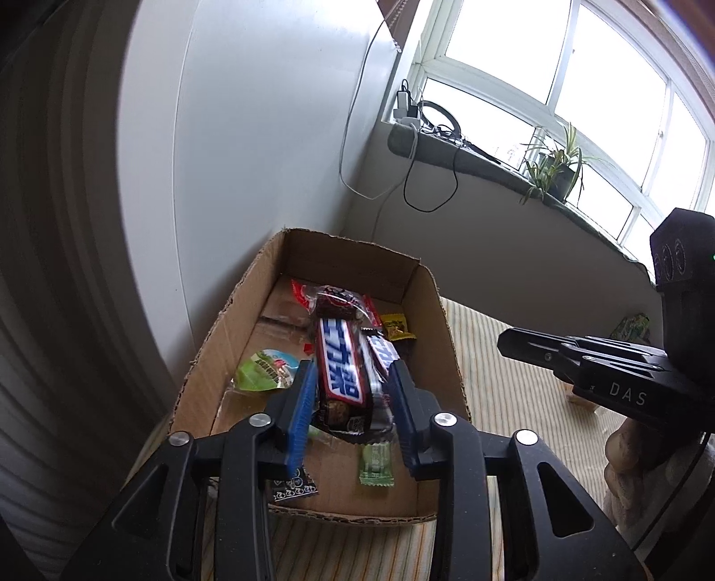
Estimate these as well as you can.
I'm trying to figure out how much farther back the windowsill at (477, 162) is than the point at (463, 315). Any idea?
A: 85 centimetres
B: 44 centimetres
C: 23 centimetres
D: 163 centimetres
C
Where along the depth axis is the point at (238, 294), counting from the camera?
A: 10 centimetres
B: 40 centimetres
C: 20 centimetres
C
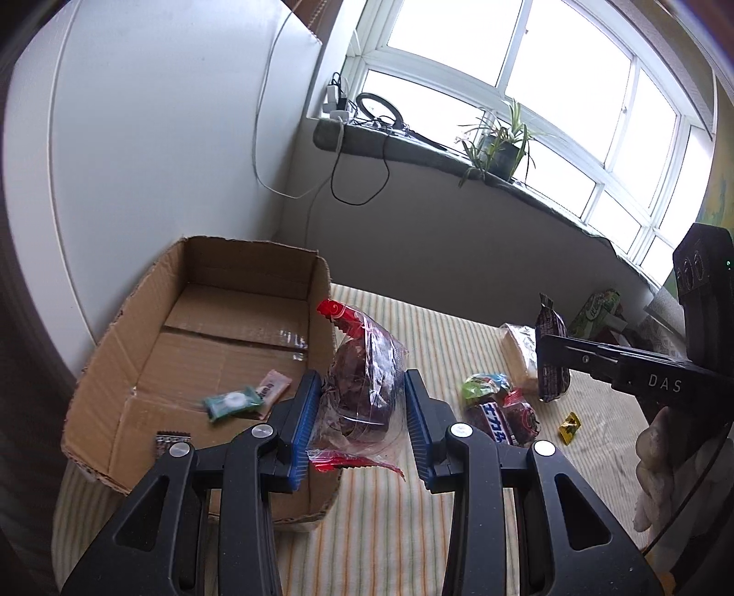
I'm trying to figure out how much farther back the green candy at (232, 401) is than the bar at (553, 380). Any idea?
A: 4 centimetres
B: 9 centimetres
A
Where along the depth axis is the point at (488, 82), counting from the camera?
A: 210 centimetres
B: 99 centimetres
B
